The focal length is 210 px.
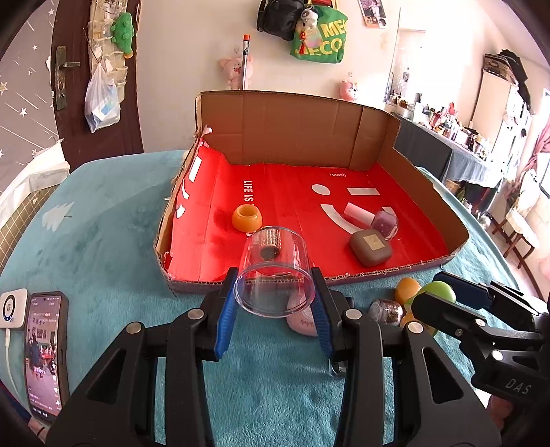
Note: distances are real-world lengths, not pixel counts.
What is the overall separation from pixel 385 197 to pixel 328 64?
1.224 m

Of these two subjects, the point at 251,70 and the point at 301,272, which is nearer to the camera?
the point at 301,272

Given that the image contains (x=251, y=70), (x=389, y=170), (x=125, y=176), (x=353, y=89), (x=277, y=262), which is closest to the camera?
(x=277, y=262)

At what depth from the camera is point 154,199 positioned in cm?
28.8

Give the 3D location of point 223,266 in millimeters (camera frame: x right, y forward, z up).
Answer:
(-51, 209, -48)

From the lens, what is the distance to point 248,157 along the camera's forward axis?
372 mm

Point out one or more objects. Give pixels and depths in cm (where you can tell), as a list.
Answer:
- teal plush cloth [102,223]: 23.6 cm
- clear plastic cup [275,272]
- cardboard tray [426,192]: 27.5 cm

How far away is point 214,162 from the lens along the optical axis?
0.325m

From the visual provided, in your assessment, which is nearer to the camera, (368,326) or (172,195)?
(368,326)

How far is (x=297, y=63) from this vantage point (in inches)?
41.93

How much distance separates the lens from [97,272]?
0.179 m

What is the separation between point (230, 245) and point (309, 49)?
1.216 metres

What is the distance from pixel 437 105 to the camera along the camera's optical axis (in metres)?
1.239

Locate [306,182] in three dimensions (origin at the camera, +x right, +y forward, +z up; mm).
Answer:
(56, 353, 63)

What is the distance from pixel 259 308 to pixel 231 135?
307 mm

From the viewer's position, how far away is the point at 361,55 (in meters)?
1.041

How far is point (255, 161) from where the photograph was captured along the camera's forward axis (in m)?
0.379

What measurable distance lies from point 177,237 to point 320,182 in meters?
0.257
